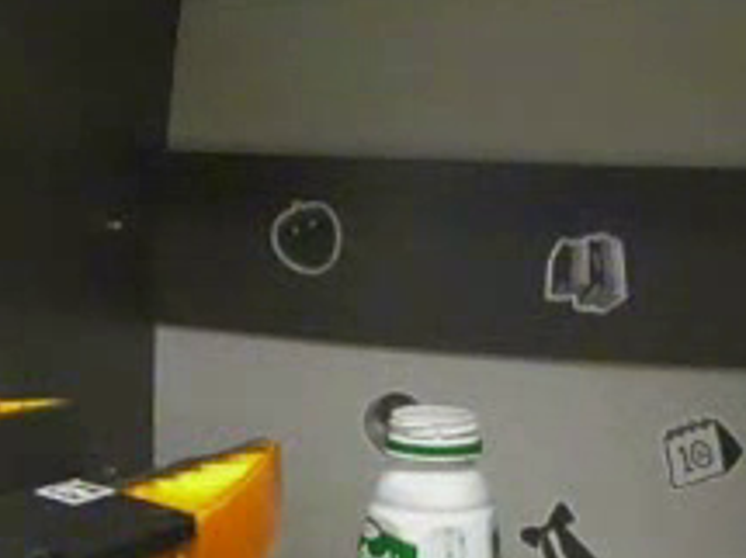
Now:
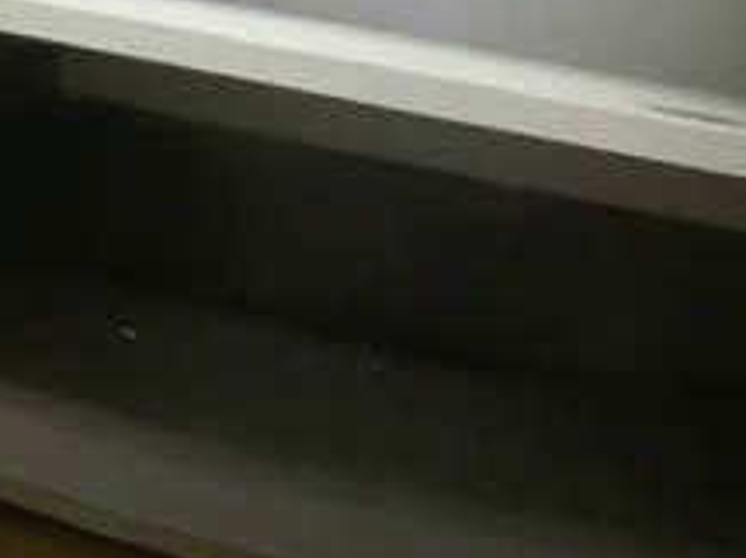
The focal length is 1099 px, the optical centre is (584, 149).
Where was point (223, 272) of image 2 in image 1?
out of view
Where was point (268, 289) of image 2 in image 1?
out of view
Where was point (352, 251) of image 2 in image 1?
out of view
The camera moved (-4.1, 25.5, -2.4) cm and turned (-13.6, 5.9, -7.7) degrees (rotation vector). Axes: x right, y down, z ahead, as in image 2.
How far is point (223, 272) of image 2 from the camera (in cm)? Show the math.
Match in image 1: out of view, so can't triangulate
Depth by eye ≈ 66.4 cm
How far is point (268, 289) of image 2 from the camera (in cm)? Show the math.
Match in image 1: out of view, so can't triangulate
Depth by eye ≈ 66.5 cm
